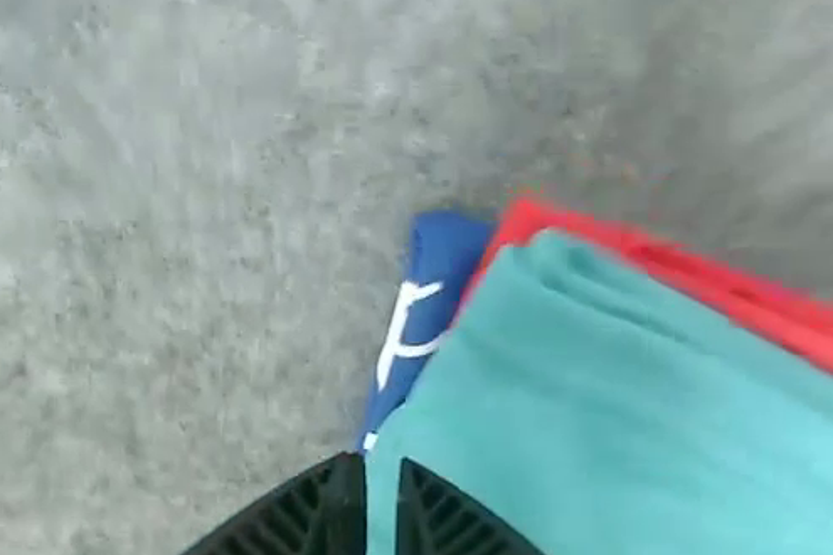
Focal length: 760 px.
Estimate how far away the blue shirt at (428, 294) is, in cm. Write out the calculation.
True size ≈ 5.3 cm
Edges: (389, 414), (458, 208)
Apparent size = √((458 - 389)² + (414 - 208)²) = 217 px
Depth = focal length × true size / apparent size = 760 × 5.3 / 217 = 18.6 cm
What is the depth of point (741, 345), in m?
0.150
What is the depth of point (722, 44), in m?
0.186
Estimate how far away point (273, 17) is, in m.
0.174
